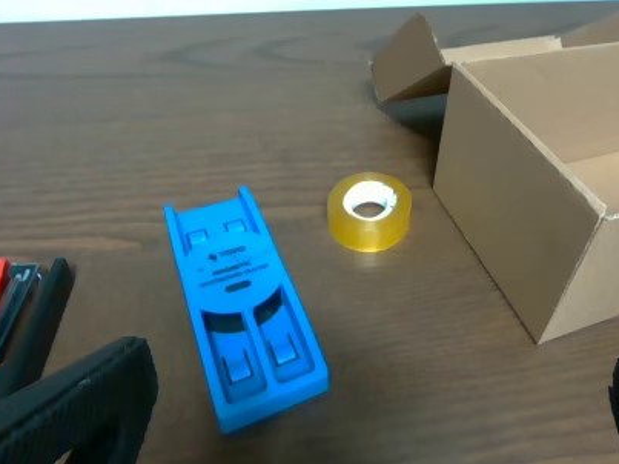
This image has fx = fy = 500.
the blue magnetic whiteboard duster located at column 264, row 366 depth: 23.0 centimeters
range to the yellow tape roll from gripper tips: 21.3 centimeters
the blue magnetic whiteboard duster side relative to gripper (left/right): left
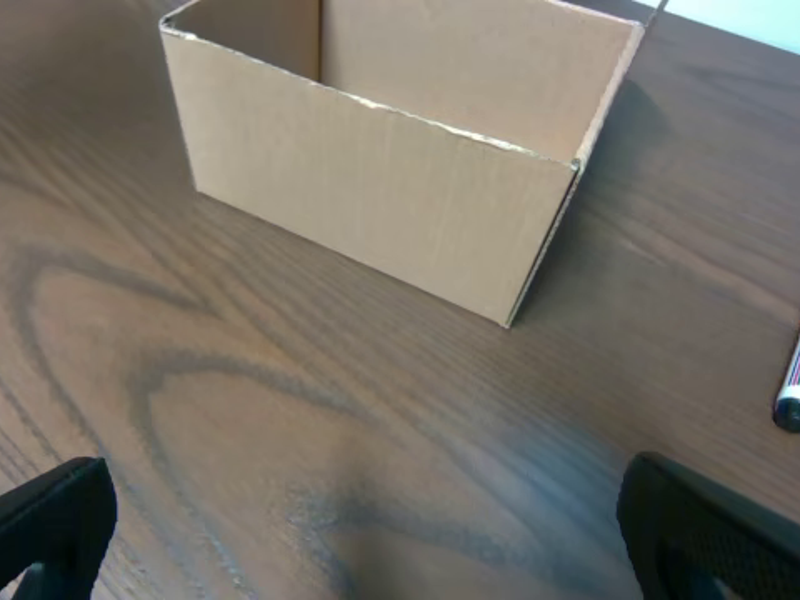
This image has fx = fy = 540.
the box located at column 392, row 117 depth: 21.9 centimeters
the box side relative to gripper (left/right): right
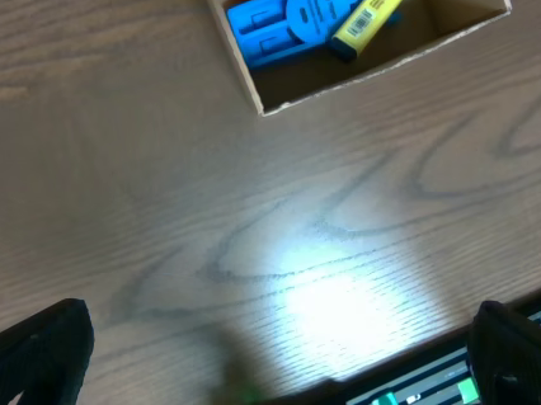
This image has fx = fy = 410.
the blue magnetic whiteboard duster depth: 34.1 centimeters
